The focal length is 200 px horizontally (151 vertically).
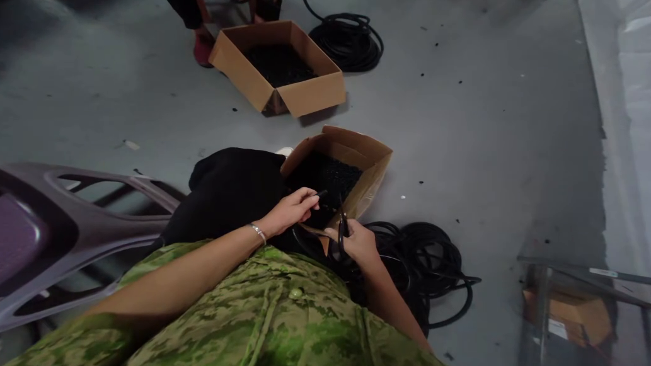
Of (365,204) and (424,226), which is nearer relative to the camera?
(365,204)

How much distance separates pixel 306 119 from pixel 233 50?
0.447 metres

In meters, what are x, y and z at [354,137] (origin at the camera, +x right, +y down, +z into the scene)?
(0.097, -0.202, 0.662)

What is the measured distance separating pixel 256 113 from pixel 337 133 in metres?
0.506

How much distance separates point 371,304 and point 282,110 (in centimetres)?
98.0

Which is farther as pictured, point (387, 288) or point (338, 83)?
point (338, 83)

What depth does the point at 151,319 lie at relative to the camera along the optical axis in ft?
0.746

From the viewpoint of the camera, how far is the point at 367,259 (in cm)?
37.5

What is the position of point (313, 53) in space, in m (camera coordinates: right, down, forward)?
(-0.056, -0.795, 0.891)

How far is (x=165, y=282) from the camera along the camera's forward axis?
9.57 inches

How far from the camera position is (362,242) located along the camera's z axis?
1.303 ft

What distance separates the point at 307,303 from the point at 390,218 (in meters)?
0.880

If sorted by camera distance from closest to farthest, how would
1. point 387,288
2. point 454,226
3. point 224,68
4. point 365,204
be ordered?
point 387,288
point 365,204
point 224,68
point 454,226

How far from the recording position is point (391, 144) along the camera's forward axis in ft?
3.530

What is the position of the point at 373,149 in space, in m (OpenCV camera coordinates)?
(0.165, -0.152, 0.681)

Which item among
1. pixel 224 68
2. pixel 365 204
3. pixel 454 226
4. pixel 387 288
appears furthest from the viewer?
pixel 454 226

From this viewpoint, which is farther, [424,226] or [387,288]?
[424,226]

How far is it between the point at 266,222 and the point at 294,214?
5.0 cm

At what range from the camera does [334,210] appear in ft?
2.844

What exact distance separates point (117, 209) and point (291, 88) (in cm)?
87.0

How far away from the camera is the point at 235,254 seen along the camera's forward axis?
305mm

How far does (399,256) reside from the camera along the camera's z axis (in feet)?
2.402

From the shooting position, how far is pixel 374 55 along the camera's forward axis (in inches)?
44.81
